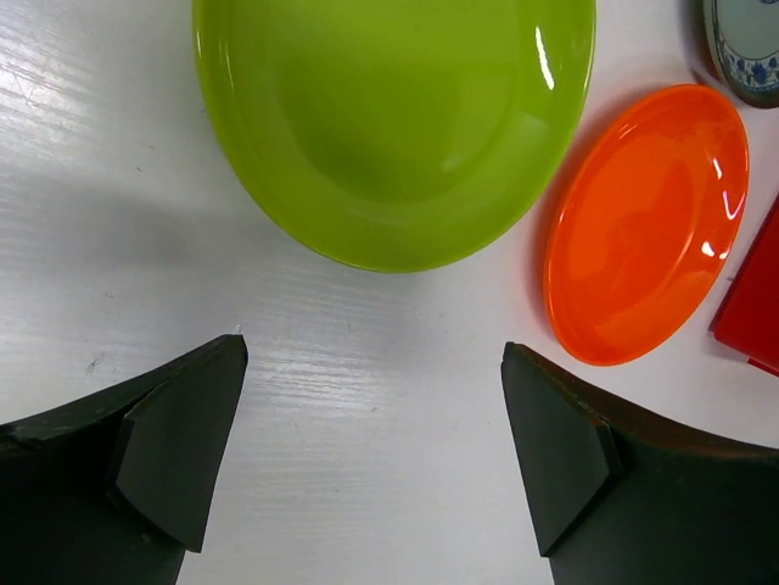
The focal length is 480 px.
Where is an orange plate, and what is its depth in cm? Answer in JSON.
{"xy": [645, 228], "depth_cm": 26.4}
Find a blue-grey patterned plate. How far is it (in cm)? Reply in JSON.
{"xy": [743, 27], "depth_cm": 24.0}
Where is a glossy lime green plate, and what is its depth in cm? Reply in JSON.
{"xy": [396, 131], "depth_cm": 17.9}
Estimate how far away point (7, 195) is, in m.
0.136
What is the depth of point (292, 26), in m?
0.150
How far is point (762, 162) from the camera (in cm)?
29.7
